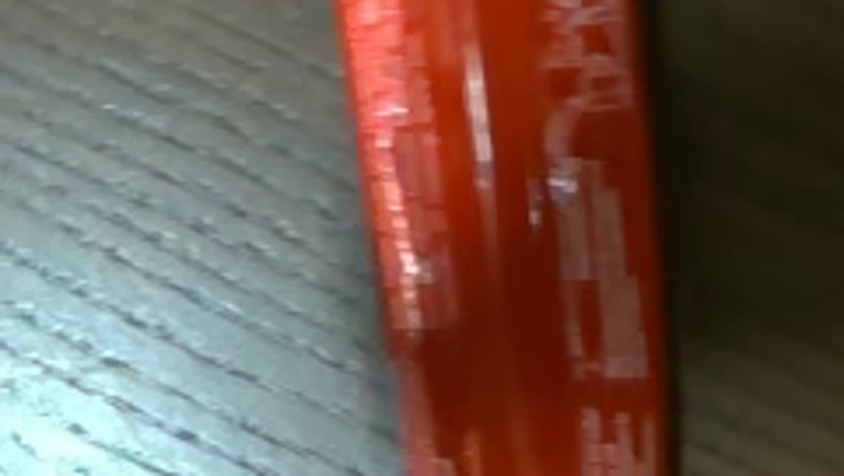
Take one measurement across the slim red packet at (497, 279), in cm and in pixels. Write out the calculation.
Physical size ≈ 2.7 cm
Endpoints: (384, 287), (656, 270)
Size in the image = √((656 − 384)² + (287 − 270)²) = 273 px
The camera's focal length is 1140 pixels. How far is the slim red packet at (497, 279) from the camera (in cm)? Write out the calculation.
Distance = focal length × physical size ÷ size in the image = 1140 × 2.7 ÷ 273 = 11.3 cm
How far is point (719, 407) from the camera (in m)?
0.125
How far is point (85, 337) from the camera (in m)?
0.133
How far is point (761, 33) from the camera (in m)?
0.117
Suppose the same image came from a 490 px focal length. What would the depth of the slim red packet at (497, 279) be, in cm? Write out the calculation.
Distance = focal length × physical size ÷ size in the image = 490 × 2.7 ÷ 273 = 4.8 cm
